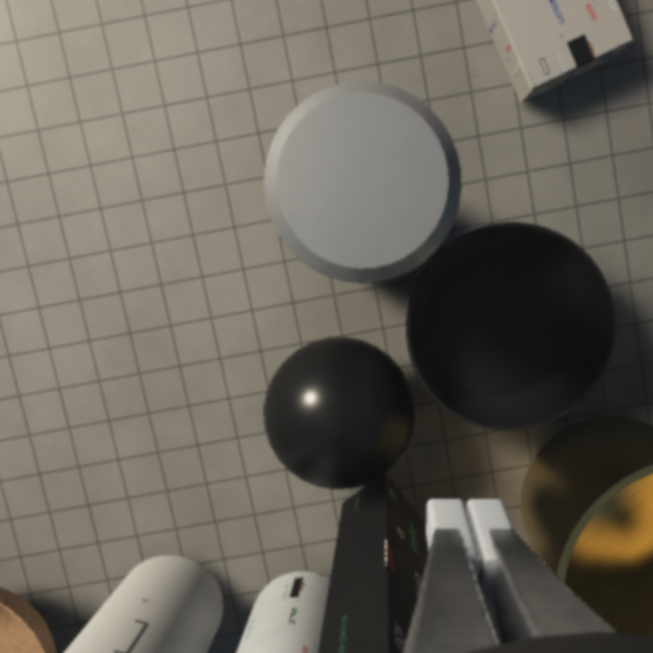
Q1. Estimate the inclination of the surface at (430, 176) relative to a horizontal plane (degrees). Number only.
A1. 0

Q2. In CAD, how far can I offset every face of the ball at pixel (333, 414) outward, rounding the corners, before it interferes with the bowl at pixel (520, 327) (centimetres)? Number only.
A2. 0.5

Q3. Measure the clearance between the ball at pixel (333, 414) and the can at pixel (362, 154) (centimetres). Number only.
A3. 2.7

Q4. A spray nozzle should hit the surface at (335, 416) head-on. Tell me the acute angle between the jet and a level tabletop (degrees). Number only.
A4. 80

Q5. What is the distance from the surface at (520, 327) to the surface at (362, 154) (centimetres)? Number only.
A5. 15.6

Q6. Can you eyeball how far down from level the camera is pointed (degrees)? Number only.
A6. 82

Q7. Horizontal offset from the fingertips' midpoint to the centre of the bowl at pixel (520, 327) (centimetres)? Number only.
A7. 4.9

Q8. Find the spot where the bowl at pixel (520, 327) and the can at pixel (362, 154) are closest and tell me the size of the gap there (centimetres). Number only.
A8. 0.6

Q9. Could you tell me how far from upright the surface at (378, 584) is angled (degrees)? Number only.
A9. 0

